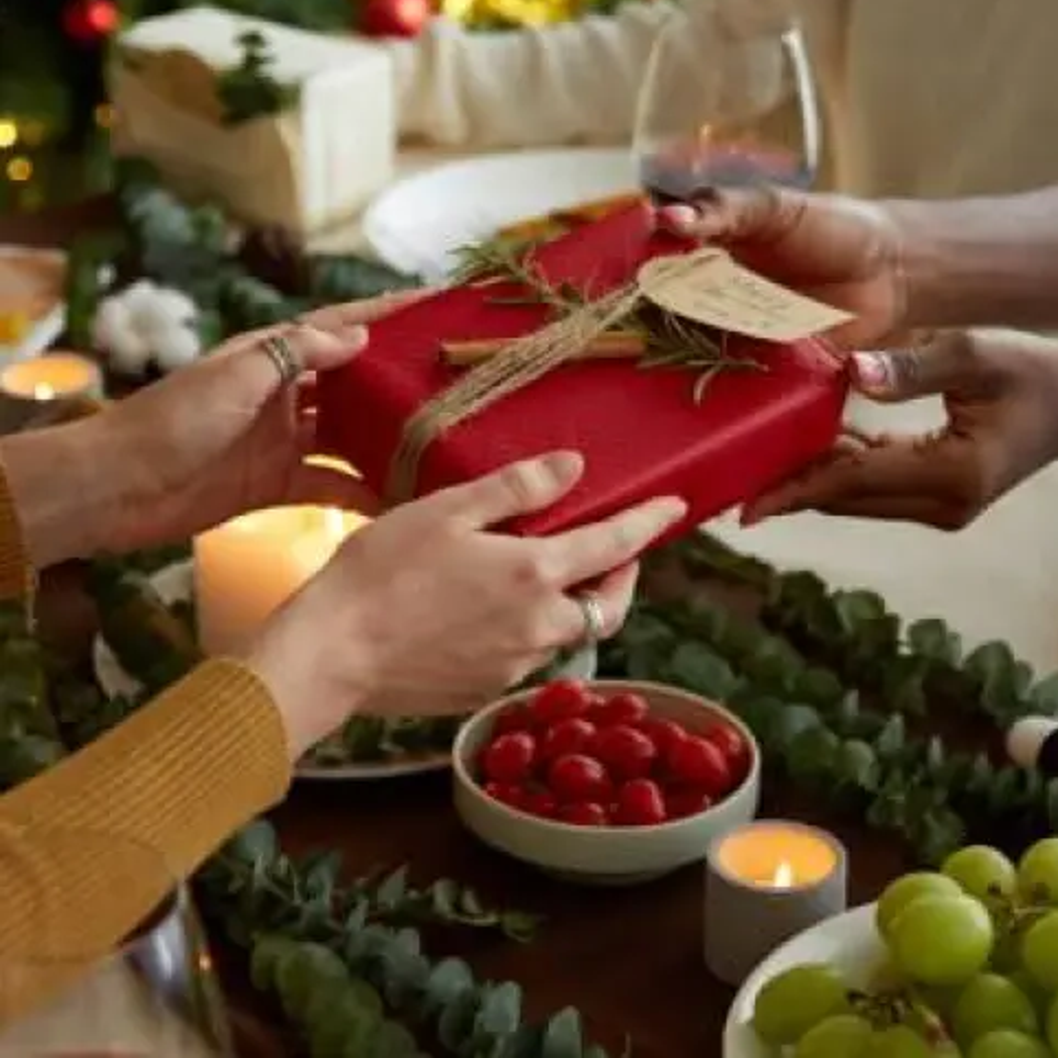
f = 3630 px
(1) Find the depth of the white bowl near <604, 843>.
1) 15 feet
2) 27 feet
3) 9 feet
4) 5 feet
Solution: 4
